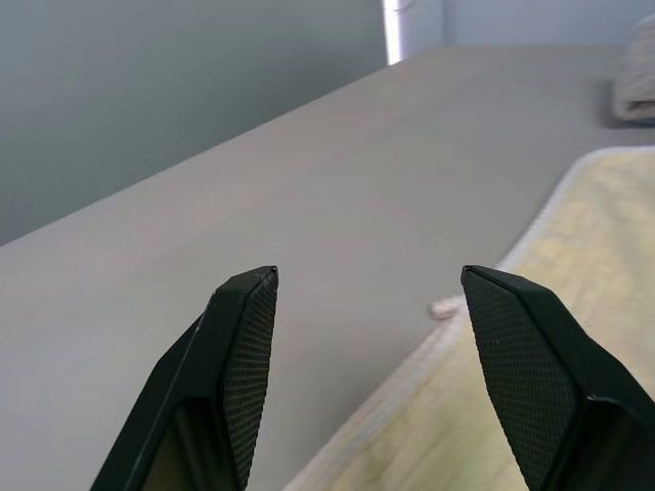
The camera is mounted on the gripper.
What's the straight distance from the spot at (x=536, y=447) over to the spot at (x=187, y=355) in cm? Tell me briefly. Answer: Around 6.1 cm.
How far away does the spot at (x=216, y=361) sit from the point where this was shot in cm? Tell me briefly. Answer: It's roughly 6.3 cm from the lens.
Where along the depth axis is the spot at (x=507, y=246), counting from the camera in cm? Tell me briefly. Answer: 29.9 cm or so.
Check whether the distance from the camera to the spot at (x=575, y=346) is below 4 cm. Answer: nope
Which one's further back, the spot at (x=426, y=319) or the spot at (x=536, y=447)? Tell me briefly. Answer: I'd go with the spot at (x=426, y=319).
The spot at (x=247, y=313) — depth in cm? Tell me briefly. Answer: The spot at (x=247, y=313) sits about 7.3 cm away.
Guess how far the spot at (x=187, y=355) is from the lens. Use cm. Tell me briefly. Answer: I'd say 6.5 cm.
